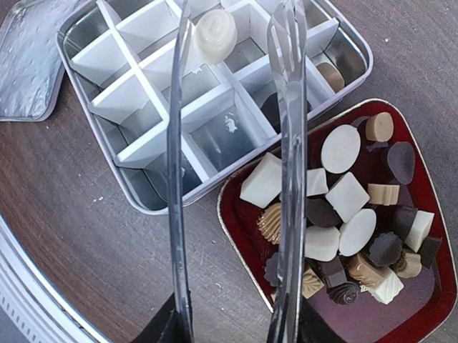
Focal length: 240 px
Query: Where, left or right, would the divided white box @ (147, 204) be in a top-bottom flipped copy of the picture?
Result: left
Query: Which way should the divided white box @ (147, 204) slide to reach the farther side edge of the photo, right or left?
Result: right
